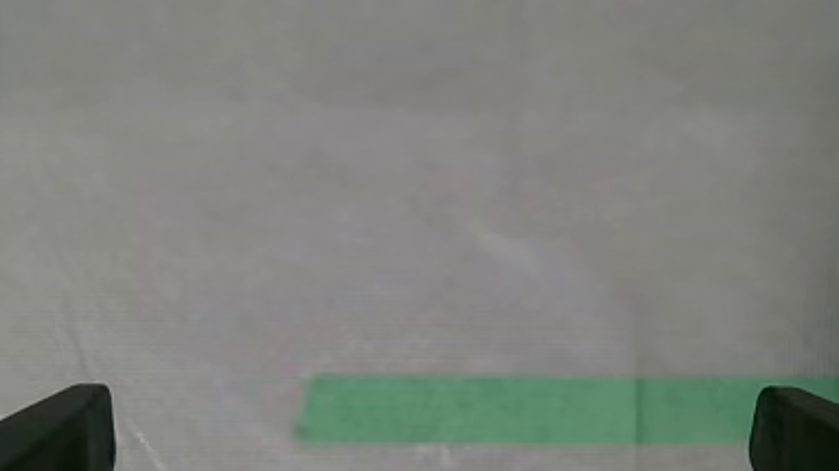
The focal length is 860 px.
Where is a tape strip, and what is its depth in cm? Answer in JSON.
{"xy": [380, 410], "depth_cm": 24.1}
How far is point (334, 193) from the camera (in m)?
0.242
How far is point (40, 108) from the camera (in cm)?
24.2
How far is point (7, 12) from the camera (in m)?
0.242
